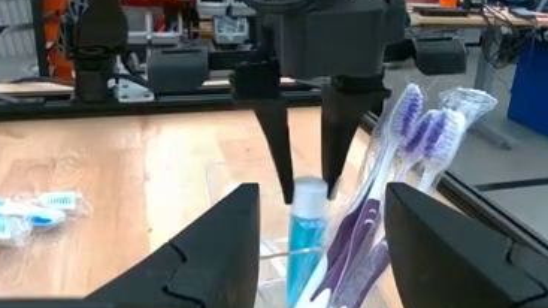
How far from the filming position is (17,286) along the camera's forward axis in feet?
1.17

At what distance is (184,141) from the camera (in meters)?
0.61

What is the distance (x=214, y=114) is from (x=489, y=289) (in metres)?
0.66

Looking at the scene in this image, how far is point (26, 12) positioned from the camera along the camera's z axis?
2.37 m

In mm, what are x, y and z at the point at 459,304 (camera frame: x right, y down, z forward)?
(27, 22, 72)

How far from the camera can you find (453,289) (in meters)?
0.07

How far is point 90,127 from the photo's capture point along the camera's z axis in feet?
2.09

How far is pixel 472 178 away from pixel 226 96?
2.01m

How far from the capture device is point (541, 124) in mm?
2996

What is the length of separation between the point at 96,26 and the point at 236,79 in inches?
16.12

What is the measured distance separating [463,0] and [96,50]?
102.46 inches

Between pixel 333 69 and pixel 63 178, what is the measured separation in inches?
14.68

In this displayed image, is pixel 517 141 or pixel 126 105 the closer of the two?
pixel 126 105

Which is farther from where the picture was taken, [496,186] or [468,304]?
[496,186]

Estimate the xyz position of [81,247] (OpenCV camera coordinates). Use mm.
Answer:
(-159, 76, 404)

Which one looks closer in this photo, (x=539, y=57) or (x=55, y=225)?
(x=55, y=225)

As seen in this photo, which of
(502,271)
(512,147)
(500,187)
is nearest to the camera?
(502,271)

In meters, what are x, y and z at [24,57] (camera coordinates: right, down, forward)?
(-1.302, -0.504, 2.475)

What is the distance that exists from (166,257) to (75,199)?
41.9cm

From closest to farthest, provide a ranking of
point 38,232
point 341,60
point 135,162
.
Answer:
point 341,60 < point 38,232 < point 135,162

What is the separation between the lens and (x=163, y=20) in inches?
88.12

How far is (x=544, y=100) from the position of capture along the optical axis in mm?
2949

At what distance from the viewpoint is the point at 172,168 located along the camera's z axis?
542 mm
